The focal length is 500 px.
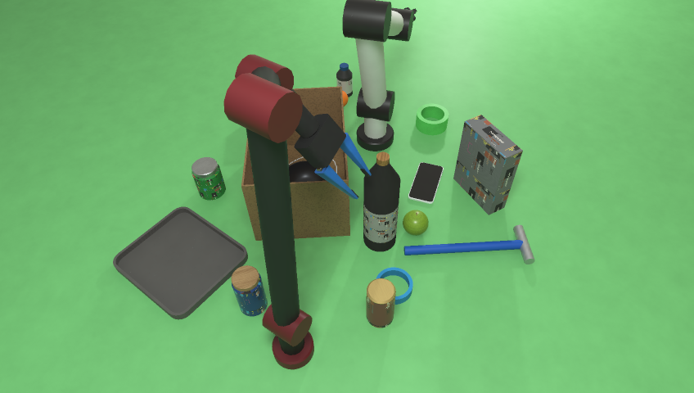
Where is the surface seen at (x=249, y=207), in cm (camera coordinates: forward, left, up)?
(127.6, 24.8, -2.8)

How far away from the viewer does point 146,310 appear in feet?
4.091

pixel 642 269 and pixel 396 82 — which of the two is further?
pixel 396 82

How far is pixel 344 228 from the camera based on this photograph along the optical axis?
1359 millimetres

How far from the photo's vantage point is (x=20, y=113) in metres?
1.777

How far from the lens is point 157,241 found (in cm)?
138.3

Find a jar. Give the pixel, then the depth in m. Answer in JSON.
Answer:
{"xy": [249, 291], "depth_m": 1.146}

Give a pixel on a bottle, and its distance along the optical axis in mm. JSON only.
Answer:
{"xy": [380, 205], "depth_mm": 1203}

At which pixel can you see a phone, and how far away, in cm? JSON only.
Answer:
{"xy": [425, 182], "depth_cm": 149.8}

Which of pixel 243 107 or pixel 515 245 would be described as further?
pixel 515 245

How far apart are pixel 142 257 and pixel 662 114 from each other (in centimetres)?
170.1

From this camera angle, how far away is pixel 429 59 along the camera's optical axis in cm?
193.7

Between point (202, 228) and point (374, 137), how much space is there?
0.590 metres

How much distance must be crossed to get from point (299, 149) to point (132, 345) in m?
0.639

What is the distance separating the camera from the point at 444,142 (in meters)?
1.624

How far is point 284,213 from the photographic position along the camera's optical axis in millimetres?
801

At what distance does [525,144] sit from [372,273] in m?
0.692

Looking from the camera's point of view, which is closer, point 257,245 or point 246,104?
point 246,104

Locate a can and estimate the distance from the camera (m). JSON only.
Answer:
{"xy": [380, 302], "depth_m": 1.112}

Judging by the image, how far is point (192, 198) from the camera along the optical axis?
149.0cm

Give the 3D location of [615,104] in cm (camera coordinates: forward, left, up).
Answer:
(173.2, -92.4, 31.7)
